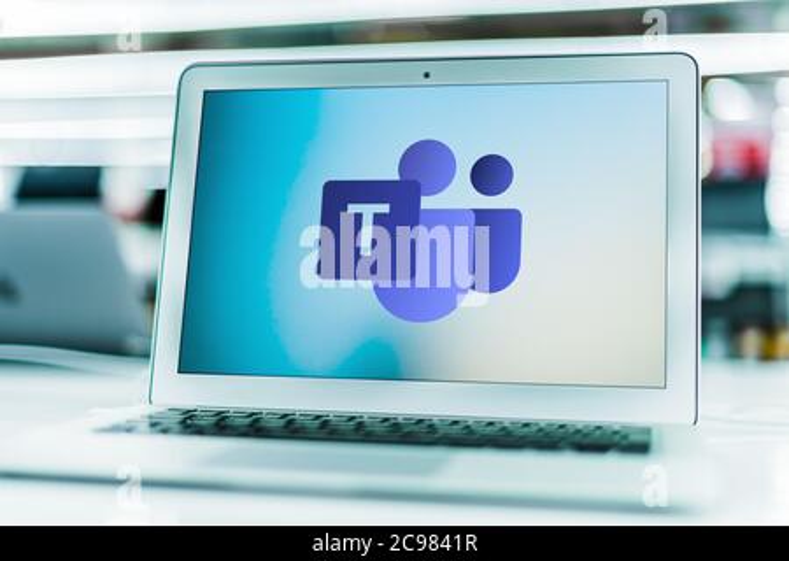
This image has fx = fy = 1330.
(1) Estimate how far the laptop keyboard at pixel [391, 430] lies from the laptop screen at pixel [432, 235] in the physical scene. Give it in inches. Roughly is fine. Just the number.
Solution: 5
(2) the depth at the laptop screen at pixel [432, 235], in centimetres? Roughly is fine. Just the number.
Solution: 76
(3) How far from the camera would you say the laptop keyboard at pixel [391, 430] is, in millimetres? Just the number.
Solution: 720
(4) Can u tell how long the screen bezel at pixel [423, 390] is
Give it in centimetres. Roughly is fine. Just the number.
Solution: 30
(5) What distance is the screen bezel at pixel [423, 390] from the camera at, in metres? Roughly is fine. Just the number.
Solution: 0.74
